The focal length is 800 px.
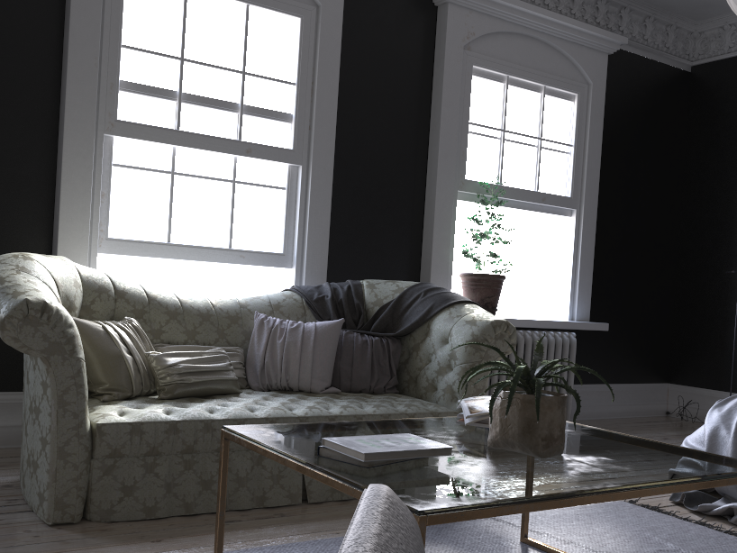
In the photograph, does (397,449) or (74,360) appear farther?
(74,360)

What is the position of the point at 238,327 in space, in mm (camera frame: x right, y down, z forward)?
(-772, 303, 4721)

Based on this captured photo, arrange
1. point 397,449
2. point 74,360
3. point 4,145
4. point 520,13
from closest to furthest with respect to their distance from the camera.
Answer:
point 397,449 → point 74,360 → point 4,145 → point 520,13

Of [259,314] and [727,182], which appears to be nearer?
[259,314]

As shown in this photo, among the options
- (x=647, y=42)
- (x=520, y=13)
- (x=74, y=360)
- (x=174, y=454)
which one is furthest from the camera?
(x=647, y=42)

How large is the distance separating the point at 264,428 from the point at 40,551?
1053mm

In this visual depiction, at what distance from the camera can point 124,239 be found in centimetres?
498

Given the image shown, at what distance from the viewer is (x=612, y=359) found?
7.61 m

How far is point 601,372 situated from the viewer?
7.53 m

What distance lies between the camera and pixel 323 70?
5.64 m

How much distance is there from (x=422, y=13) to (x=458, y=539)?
429 centimetres

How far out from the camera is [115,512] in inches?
132

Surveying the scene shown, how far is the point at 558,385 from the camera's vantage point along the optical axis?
97.4 inches

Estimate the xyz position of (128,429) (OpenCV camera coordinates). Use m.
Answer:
(-1.04, 0.66, 3.40)

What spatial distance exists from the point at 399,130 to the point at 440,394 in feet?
7.95

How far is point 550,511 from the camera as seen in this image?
13.0ft

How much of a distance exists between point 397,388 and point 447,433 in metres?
2.15

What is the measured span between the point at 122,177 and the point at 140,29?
0.92 metres

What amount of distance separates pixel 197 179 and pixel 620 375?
4574 millimetres

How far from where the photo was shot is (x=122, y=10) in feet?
16.1

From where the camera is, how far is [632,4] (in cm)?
750

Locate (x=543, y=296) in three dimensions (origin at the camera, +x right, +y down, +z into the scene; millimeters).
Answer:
(1640, 192, 7500)

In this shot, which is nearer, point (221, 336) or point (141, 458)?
point (141, 458)
